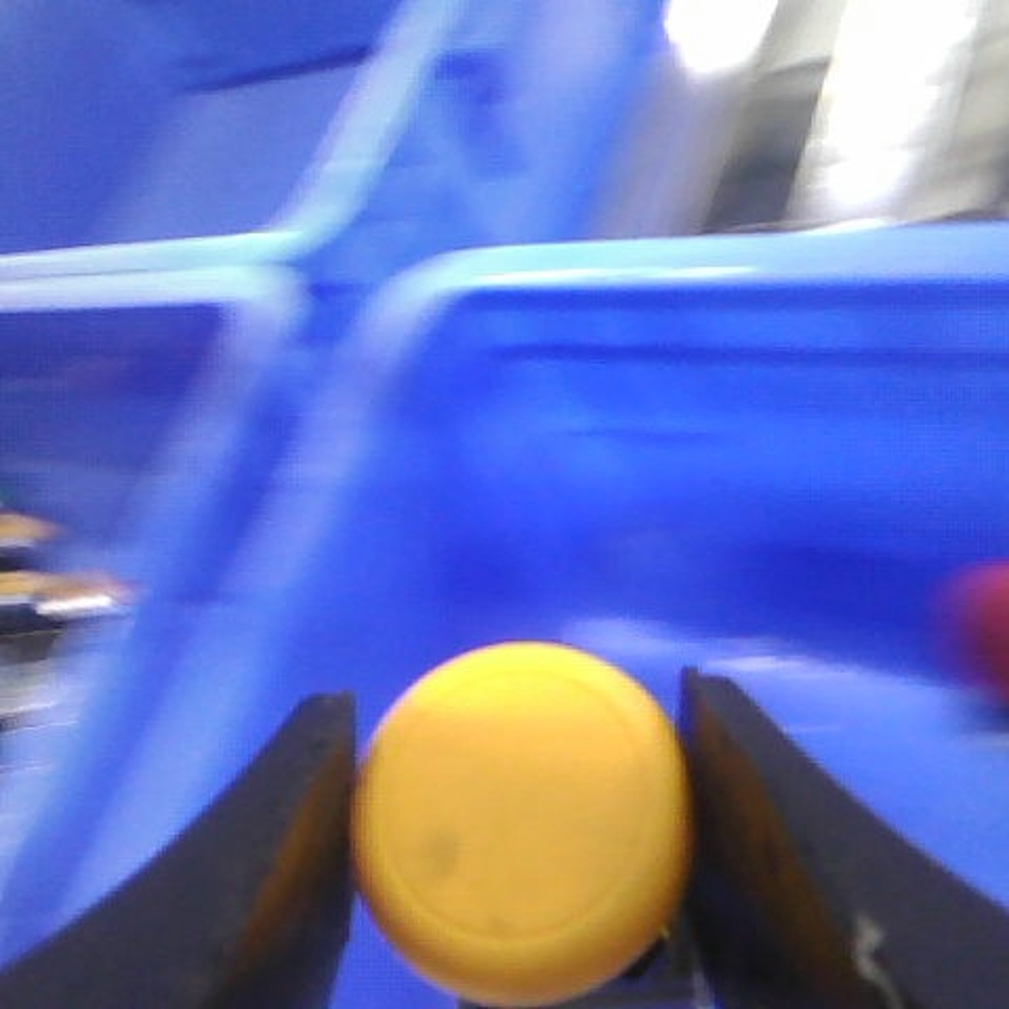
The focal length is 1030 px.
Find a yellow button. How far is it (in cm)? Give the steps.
Pixel: (520, 825)
Opposite edges: (354, 825), (688, 825)
Apparent size = 688 - 354 = 334 px
True size ≈ 3.2 cm
Depth = focal length * true size / apparent size = 1030 * 3.2 / 334 = 9.9 cm
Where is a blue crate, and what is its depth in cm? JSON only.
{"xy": [722, 452], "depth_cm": 31.8}
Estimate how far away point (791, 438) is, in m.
0.296
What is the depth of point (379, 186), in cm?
36.4
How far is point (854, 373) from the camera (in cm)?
25.6
